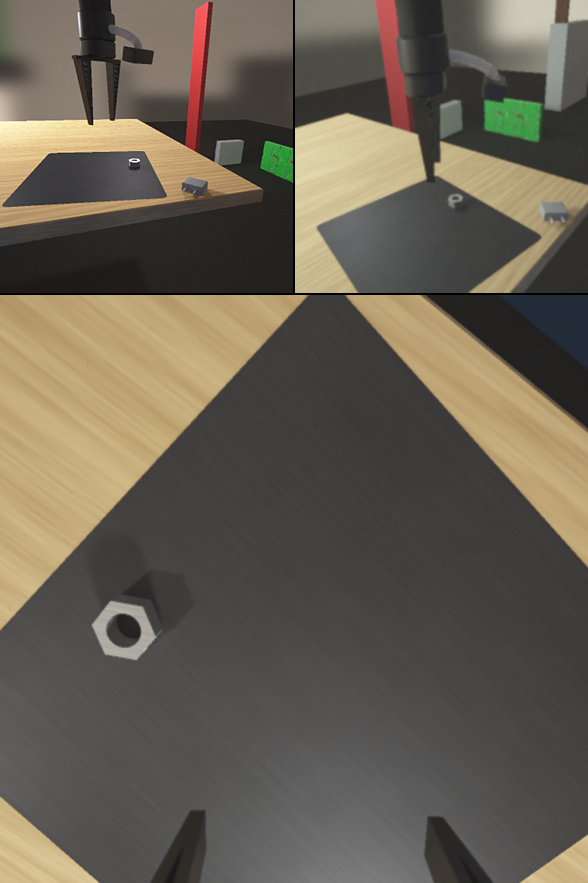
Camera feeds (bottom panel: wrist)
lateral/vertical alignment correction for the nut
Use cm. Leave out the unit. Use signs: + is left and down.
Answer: [8.8, -1.8]
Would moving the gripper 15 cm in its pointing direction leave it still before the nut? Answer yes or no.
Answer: no
